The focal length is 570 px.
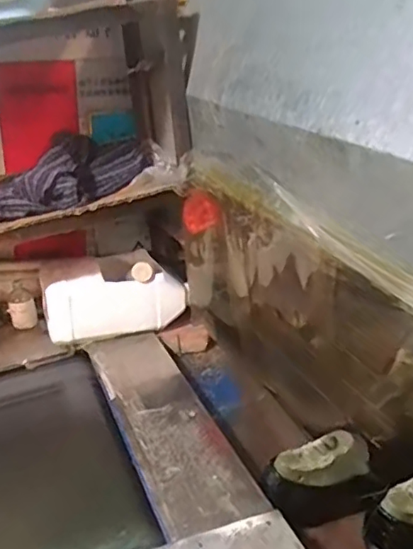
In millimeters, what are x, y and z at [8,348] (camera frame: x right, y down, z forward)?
(-400, 150, 1111)

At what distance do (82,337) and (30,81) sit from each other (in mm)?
532

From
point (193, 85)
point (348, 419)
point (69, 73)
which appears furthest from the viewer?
point (69, 73)

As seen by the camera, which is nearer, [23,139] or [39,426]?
[39,426]

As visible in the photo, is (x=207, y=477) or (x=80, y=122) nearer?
(x=207, y=477)

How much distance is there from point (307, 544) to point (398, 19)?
61.5cm

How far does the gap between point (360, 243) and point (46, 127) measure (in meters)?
0.81

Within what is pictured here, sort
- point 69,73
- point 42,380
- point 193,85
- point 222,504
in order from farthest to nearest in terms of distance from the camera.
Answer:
1. point 69,73
2. point 42,380
3. point 193,85
4. point 222,504

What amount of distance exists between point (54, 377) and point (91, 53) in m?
0.64

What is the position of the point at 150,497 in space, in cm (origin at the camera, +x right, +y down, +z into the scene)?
(-7.3, 28.8, 73.1)

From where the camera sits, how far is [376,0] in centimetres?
56.6

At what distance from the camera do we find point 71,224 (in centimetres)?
94.2

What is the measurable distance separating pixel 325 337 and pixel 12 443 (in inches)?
20.61

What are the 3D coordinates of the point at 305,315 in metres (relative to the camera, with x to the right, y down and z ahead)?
(0.134, 0.055, 0.790)

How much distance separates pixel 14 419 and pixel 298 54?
71.8 cm

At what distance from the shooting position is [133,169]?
110.0cm

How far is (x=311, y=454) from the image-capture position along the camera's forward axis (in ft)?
2.46

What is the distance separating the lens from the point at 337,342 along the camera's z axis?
0.78 m

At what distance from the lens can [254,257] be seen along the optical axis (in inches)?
37.07

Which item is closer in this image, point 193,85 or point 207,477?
point 207,477

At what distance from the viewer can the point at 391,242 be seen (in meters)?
0.57

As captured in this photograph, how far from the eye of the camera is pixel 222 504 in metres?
0.71

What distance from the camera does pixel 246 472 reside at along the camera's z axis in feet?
2.51
